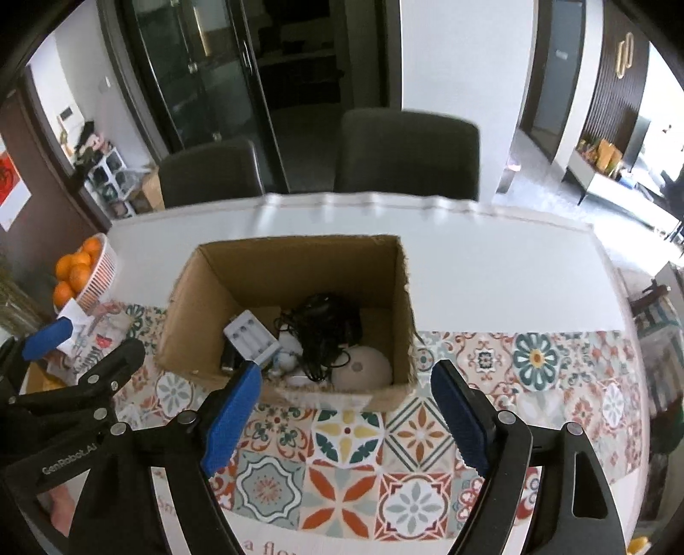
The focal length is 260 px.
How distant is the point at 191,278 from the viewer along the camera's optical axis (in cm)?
26.2

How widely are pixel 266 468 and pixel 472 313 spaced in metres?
0.361

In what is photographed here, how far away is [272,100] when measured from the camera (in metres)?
2.502

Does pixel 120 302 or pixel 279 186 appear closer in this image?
pixel 120 302

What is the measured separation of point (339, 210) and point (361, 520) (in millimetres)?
516

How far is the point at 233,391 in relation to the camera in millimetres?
94

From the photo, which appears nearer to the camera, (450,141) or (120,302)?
(120,302)

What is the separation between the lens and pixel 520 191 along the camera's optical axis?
5.341 feet

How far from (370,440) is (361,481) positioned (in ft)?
0.180

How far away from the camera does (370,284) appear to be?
1.010 feet

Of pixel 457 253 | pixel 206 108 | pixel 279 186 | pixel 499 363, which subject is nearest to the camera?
pixel 499 363

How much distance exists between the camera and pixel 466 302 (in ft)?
1.223

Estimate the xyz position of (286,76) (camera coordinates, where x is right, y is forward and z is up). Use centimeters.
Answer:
(-69.0, 222.0, 252.4)

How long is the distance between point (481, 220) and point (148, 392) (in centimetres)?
69.4

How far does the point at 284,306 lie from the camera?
0.375m

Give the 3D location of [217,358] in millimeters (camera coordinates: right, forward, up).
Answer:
(-170, 313, -85)

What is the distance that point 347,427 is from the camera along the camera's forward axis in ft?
0.976
